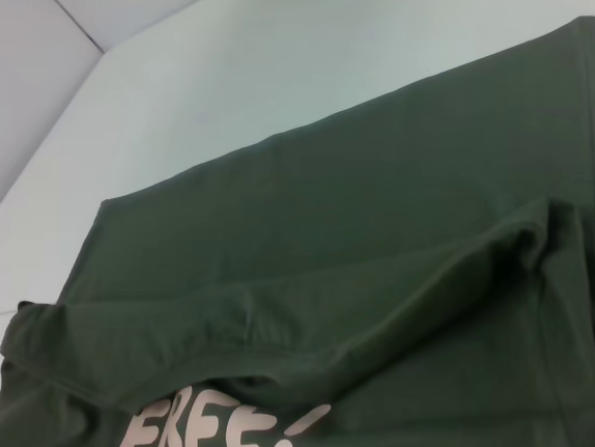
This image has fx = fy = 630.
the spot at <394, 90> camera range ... 52.6cm
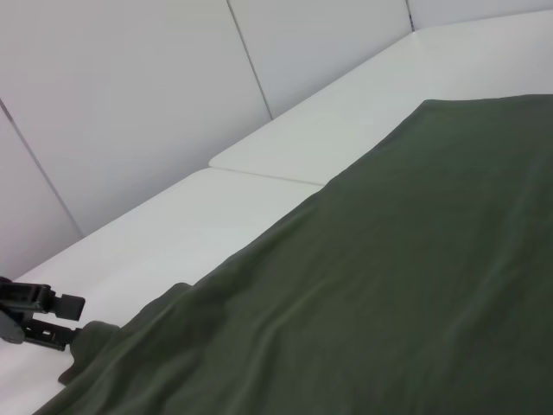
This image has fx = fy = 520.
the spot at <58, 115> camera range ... 79.6cm
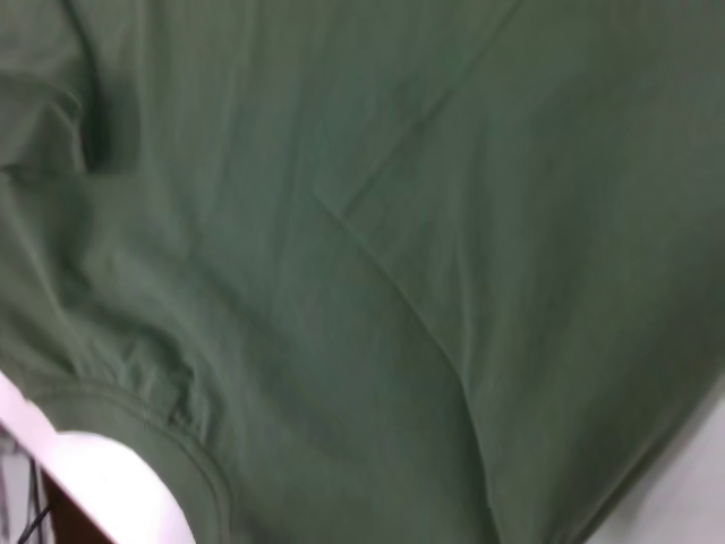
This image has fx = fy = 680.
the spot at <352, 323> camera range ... 28.2cm
